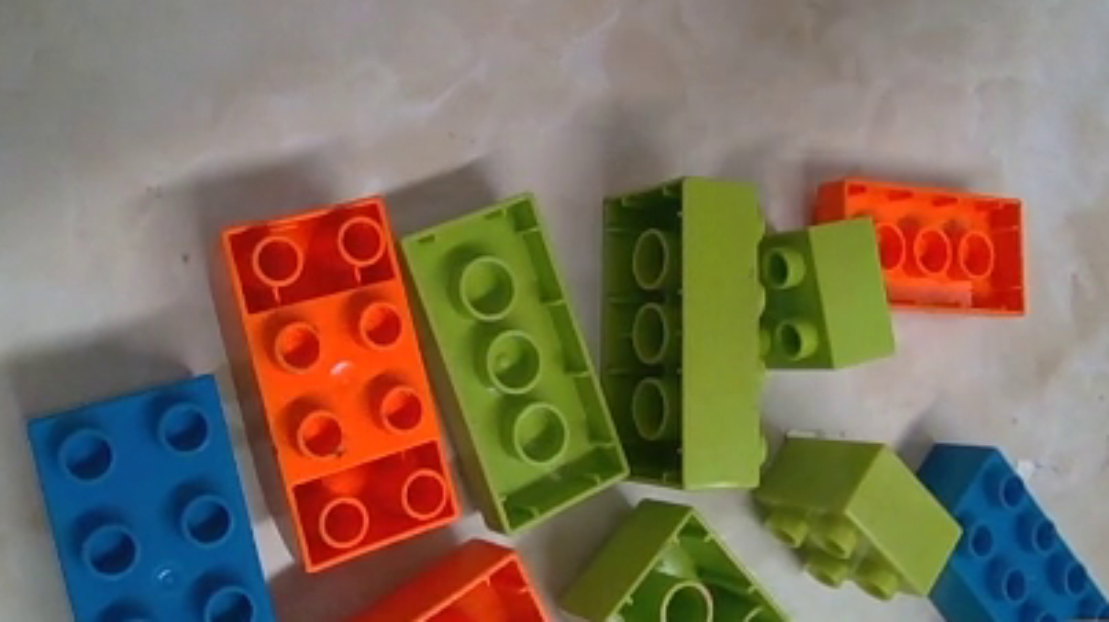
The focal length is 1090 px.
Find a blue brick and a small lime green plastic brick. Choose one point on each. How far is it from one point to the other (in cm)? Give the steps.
Blue brick: pixel (141, 491), depth: about 18.2 cm
Small lime green plastic brick: pixel (846, 505), depth: about 23.3 cm
Gap across the image: about 13.6 cm
Depth gap = 23.3 - 18.2 = 5.1 cm
Straight-line distance = sqrt(gap across the image^2 + depth gap^2) = sqrt(13.6^2 + 5.1^2) = 14.5 cm
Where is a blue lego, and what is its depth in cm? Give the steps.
Location: (1011, 587)
Edge pixels: (936, 606), (1049, 524)
Size in pixels = sqrt((1049 - 936)^2 + (606 - 524)^2) = 140 px
Physical size: about 3.5 cm
Depth = focal length * physical size / size in pixels = 1090 * 3.5 / 140 = 27.2 cm
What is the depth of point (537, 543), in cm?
23.4
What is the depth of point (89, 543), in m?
0.173
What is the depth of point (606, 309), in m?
0.245
